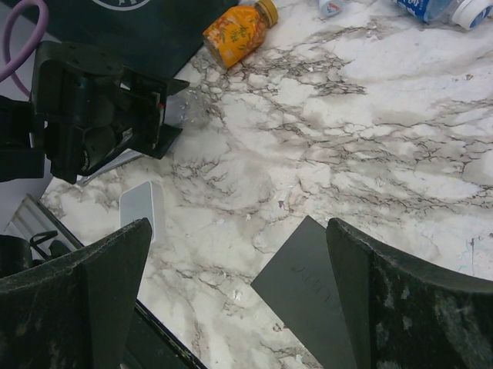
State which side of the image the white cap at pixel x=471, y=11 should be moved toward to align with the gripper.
left
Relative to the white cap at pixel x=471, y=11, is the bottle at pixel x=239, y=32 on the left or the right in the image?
left
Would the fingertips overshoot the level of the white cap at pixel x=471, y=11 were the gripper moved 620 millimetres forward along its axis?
yes
